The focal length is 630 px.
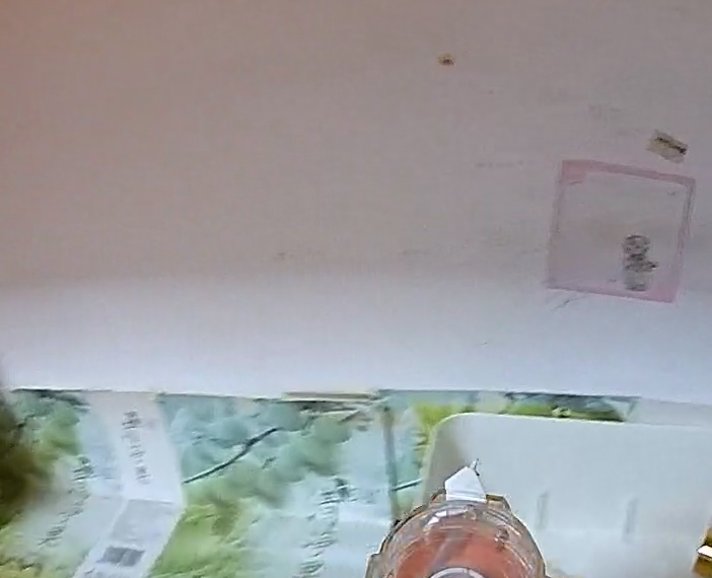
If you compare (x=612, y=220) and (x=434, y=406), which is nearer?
(x=612, y=220)

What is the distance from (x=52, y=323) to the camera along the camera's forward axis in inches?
15.66

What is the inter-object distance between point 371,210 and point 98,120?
17.1 centimetres

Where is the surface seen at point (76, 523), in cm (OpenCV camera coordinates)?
(-21.8, 16.4, 41.6)

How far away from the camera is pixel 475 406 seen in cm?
35.2

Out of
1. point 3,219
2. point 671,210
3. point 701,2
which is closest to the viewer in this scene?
point 701,2

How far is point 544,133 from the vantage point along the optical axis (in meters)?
0.293

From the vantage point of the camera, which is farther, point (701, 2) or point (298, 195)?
point (298, 195)

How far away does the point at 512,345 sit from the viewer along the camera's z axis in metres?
0.335

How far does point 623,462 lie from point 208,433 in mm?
267

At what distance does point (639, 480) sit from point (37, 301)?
413 mm

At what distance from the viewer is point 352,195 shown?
326 millimetres

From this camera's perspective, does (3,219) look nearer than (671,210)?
No

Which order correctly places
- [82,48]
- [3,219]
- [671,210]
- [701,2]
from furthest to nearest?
[3,219]
[82,48]
[671,210]
[701,2]

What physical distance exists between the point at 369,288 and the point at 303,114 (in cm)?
10.2

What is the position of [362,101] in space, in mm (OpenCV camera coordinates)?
(1, -96, 308)

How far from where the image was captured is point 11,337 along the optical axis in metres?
0.411

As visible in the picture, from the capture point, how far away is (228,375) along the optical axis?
381 millimetres

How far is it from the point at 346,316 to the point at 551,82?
16.8cm

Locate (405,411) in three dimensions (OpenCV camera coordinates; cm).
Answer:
(2.9, 7.2, 36.3)

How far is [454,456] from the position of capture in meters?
0.353

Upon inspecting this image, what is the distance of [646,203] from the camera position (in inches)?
11.51

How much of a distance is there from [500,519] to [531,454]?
0.256 m
